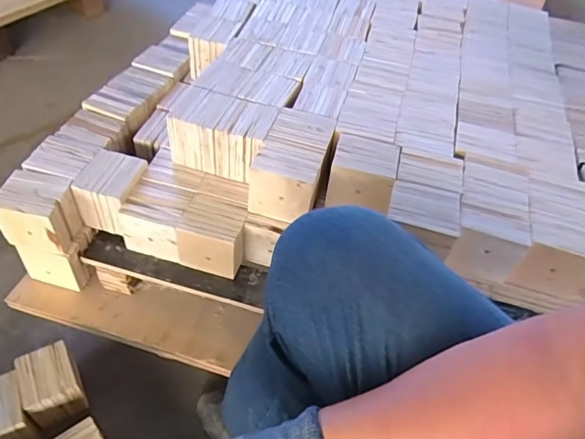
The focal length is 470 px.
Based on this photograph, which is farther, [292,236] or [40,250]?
[40,250]

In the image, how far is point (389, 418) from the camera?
0.362 m

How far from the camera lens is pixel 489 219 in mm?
626

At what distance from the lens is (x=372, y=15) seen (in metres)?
0.978

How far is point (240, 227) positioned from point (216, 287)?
0.108 m

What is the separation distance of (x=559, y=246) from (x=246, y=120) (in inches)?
18.37

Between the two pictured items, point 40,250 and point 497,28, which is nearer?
point 40,250

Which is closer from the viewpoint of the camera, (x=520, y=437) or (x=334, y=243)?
(x=520, y=437)

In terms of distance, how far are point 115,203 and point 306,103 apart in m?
0.337

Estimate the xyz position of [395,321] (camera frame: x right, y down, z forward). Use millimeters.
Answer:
(92, 91, 422)

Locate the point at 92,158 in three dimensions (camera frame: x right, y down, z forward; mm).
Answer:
(-315, -96, 743)

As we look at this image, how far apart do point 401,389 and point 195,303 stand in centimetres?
47.1

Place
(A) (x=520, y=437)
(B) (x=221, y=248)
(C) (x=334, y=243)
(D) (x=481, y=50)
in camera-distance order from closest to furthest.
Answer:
(A) (x=520, y=437) → (C) (x=334, y=243) → (B) (x=221, y=248) → (D) (x=481, y=50)

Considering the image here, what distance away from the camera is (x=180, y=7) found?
1.765 m

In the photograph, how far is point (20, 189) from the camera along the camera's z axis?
684 mm

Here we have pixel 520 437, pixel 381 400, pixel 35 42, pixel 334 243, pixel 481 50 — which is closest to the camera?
pixel 520 437

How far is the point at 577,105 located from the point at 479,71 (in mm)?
177

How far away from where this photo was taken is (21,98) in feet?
4.791

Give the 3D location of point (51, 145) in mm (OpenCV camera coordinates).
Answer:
(-386, -118, 755)

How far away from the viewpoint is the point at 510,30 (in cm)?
99.7

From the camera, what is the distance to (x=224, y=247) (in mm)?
688

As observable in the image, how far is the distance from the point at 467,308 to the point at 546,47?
2.587 ft

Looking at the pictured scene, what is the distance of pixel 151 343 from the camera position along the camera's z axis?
73.3cm
